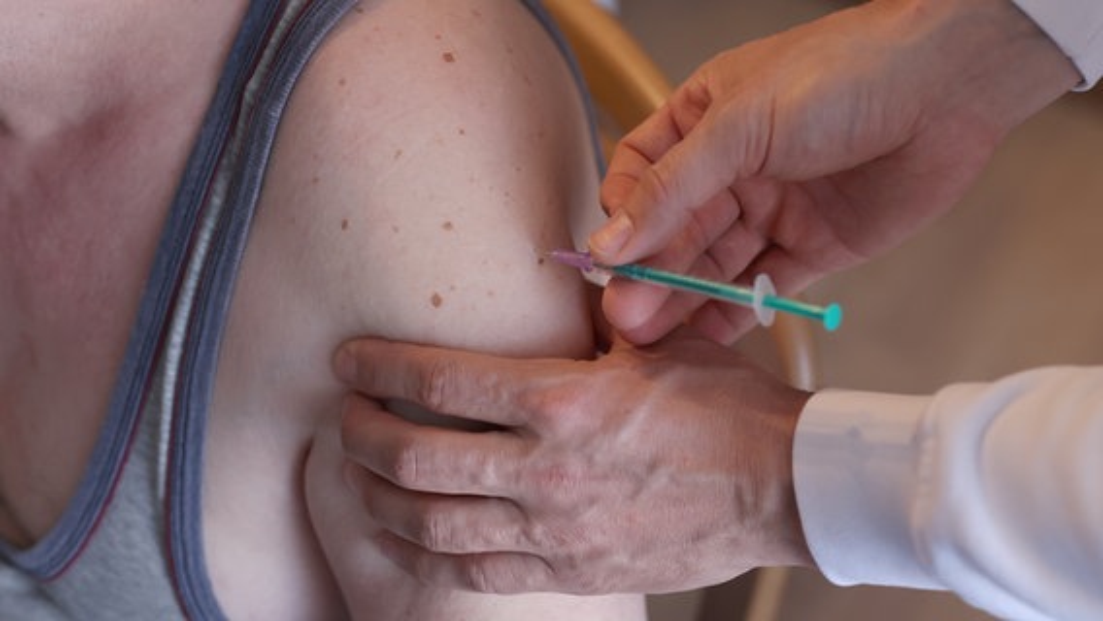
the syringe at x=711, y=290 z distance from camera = 65.3 cm
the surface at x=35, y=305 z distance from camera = 74.6 cm
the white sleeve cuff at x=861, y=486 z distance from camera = 66.2 cm
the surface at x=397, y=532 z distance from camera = 69.8 cm
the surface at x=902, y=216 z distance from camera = 78.5 cm
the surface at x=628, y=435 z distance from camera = 68.2 cm
